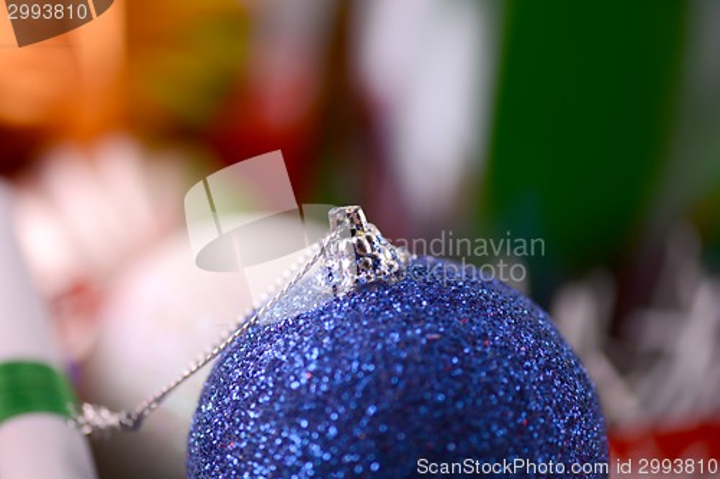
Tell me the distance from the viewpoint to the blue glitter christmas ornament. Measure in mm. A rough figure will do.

~168 mm.

